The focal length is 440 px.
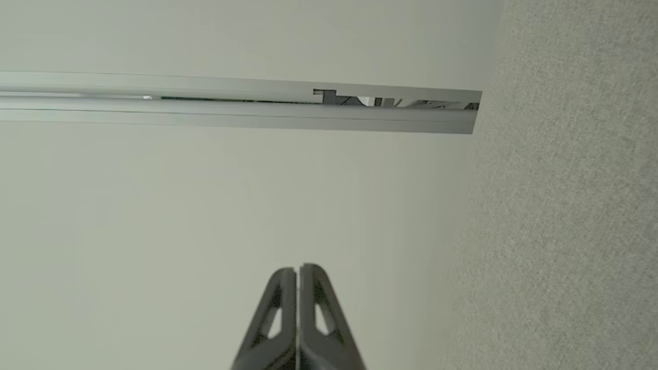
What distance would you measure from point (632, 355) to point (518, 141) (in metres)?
0.155

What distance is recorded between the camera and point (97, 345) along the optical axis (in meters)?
0.830

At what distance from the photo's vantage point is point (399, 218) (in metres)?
0.760

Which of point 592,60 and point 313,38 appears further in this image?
point 313,38

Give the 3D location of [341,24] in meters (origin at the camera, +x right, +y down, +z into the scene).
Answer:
(0.015, -0.225, 0.661)

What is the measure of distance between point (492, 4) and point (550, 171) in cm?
48.1

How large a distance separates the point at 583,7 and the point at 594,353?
173 millimetres

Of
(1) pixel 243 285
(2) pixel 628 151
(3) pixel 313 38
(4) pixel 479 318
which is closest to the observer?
(2) pixel 628 151

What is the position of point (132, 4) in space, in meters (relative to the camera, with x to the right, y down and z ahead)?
(-0.279, -0.254, 0.637)

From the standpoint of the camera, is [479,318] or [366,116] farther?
[366,116]

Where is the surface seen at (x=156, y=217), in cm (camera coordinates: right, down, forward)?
(-30.0, 5.5, 74.4)

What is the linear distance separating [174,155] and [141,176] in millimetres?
69

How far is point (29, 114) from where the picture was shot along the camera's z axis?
671 mm

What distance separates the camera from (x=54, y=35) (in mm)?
643

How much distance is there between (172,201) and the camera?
0.734 metres

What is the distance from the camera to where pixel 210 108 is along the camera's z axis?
690 millimetres

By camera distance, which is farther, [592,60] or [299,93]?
[299,93]

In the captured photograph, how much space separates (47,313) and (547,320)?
0.890m

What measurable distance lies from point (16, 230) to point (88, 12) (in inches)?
15.50

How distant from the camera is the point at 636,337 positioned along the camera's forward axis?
17.6 centimetres

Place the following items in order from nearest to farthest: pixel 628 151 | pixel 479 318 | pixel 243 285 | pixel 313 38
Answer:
pixel 628 151
pixel 479 318
pixel 313 38
pixel 243 285

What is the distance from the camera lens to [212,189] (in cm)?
73.1

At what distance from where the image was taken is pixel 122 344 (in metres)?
0.832
